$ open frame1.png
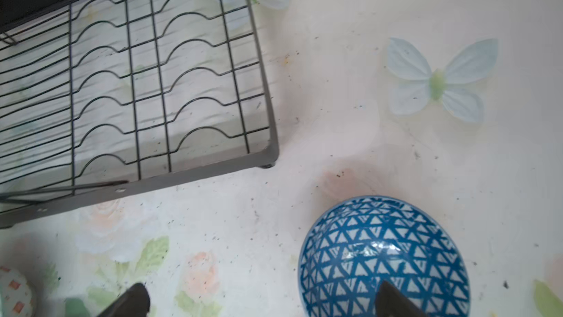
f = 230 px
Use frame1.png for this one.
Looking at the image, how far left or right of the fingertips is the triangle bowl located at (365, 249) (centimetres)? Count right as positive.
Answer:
+10.1
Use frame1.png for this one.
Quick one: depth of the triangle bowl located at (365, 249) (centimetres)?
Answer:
21.7
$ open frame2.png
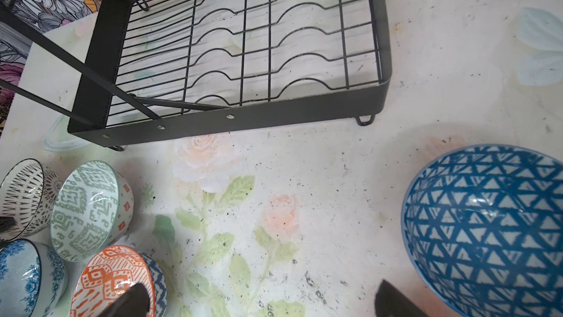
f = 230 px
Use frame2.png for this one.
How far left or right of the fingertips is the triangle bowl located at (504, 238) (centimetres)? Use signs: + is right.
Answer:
+20.0
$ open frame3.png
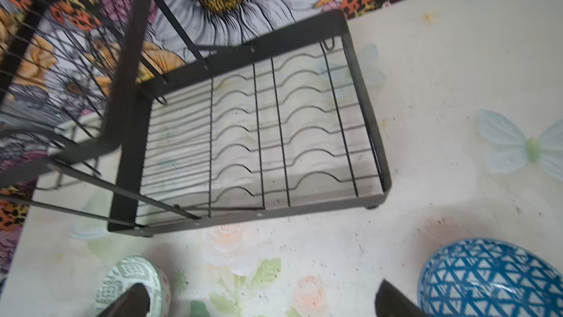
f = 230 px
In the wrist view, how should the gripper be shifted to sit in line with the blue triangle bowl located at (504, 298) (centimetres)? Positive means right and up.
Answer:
(+24.4, -12.6)
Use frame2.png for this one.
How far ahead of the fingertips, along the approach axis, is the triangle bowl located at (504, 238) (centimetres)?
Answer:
7.8
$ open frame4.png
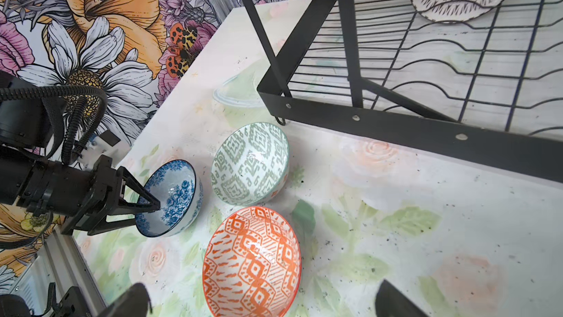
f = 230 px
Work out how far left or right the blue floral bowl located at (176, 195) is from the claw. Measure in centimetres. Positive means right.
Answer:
-14.2
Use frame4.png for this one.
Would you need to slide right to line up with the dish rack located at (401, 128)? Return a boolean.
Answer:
True
